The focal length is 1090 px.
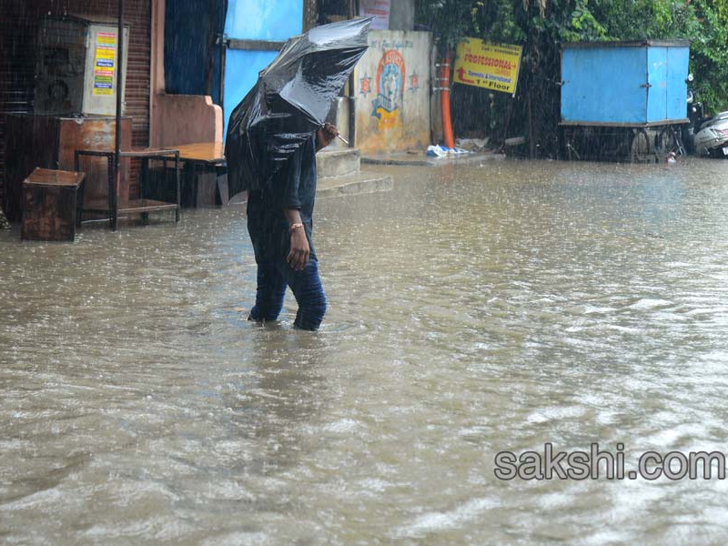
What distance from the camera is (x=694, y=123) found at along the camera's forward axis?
21.8 meters

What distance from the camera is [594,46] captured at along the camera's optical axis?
64.0 feet

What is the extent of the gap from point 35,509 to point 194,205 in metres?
8.32

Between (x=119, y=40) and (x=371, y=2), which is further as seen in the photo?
(x=371, y=2)

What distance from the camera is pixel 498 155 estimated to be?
20.0 meters

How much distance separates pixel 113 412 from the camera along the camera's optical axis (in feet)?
15.3

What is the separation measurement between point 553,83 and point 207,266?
1345 centimetres

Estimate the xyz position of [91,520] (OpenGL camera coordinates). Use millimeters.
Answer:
(-883, -804, -3545)

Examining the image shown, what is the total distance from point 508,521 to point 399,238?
20.8 ft

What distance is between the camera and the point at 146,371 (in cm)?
534

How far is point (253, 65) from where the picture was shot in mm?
12859

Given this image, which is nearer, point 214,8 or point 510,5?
point 214,8

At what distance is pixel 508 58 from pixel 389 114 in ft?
9.19

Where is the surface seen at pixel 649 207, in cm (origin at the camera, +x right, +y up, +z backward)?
(332, 77, -1272)

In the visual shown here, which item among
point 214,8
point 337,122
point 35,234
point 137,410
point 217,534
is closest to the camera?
point 217,534

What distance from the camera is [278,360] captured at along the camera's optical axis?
5621 millimetres

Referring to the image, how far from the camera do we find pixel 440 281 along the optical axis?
25.8 ft

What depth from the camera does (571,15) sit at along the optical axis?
19.9m

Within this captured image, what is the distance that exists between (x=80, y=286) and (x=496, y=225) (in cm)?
482

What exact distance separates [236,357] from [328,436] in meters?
1.37

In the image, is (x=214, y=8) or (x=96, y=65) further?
(x=214, y=8)

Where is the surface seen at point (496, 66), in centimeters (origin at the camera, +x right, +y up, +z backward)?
(247, 385, -2041)

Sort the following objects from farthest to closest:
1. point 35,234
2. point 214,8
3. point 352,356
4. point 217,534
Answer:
point 214,8
point 35,234
point 352,356
point 217,534
